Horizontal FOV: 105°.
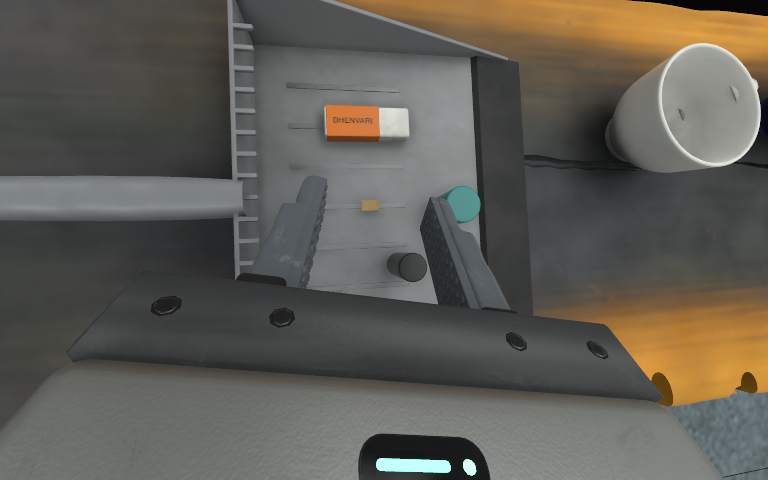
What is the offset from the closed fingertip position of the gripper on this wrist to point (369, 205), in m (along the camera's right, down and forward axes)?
(-0.007, -0.008, 0.070)

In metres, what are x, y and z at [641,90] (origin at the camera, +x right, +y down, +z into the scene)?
(0.187, -0.109, 0.216)

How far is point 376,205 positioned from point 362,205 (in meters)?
0.010

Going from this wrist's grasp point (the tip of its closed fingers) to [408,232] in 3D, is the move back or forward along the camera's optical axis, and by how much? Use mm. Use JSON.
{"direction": "forward", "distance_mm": 77}

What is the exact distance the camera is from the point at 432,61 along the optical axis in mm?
237

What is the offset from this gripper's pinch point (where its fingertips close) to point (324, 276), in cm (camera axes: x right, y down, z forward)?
(-4.0, 4.5, 6.6)

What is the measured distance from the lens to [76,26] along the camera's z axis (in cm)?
20.0

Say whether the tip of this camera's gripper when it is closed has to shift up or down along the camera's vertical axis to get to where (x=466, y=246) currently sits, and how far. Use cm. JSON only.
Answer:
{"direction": "down", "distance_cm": 2.1}

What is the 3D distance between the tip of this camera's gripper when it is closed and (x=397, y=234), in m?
0.078

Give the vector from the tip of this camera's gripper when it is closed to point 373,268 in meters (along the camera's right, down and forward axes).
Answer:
(-0.004, 0.040, 0.072)

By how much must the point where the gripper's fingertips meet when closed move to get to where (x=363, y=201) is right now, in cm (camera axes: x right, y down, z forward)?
(-1.1, -1.0, 6.9)

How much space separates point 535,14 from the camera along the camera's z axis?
258 mm

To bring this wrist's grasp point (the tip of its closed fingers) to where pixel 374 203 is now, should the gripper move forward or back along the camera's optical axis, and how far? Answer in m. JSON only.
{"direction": "forward", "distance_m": 0.070}

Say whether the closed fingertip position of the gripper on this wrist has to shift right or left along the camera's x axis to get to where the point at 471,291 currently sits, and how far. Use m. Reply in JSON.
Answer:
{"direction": "right", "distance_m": 0.032}

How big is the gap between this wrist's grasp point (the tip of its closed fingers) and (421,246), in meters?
0.088

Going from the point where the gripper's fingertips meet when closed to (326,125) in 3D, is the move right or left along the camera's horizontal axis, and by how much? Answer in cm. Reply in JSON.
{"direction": "left", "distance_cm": 3.7}

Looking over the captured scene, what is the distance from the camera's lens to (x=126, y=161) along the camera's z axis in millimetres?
202

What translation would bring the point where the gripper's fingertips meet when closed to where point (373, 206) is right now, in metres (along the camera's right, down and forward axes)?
(-0.004, -0.007, 0.070)
